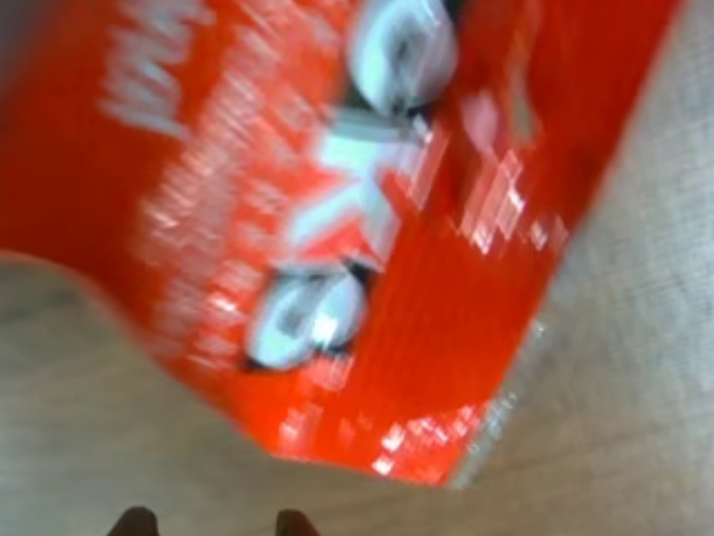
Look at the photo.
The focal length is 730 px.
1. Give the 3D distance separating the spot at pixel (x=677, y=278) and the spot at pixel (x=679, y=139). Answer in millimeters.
Looks like 24 mm.
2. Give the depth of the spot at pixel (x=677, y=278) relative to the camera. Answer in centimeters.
It's roughly 13.6 cm from the lens.
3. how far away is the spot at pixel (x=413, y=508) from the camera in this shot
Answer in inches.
About 6.2 in.
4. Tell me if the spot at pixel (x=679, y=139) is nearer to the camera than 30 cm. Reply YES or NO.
YES
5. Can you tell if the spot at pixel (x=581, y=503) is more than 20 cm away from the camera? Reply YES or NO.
NO
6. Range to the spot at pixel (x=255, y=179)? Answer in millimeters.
It's 89 mm away.
